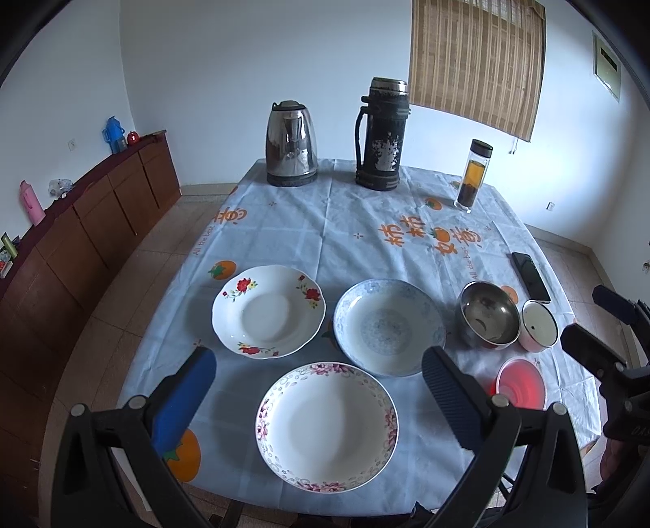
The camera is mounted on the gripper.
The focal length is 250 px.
[request] depth check: pixel (527,323) beyond pixel (443,238)? Yes or no?
[reply] no
[request] depth check: pixel (431,224) beyond pixel (143,362)? Yes or no?
[reply] yes
[request] depth check: pixel (398,293) beyond pixel (260,215)? Yes or no?
[reply] no
[request] What is the distance between the camera and pixel (321,307)? I need it in m.
[reply] 0.377 m
[request] How far from pixel (143,362) is pixel (443,238)? I need it in m.
[reply] 0.681 m
[request] How far is it from pixel (527,323) over to pixel (260,215)? I need it in m.
[reply] 0.668 m
